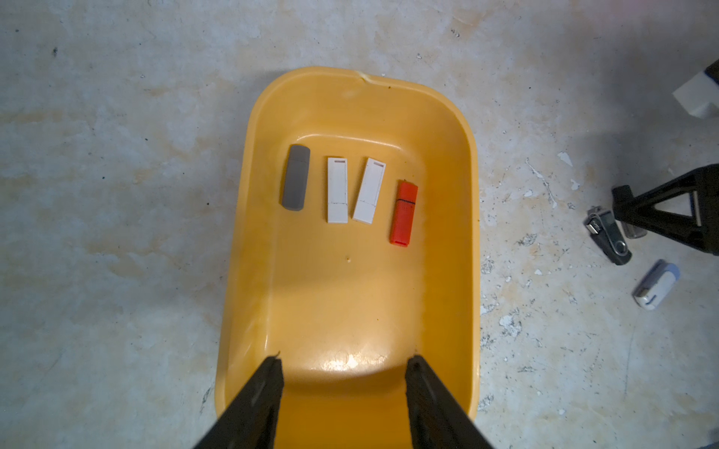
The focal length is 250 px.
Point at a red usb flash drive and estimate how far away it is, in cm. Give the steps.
Location: (408, 189)
Endpoints: (398, 245), (409, 182)
Size in the image = √((409 - 398)² + (245 - 182)²) = 64 px
Real size ≈ 5.7 cm
Distance = focal length × real size / size in the image = 250 × 5.7 / 64 = 22.3 cm
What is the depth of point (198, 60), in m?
0.234
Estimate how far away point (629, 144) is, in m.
0.291
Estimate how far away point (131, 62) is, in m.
0.225
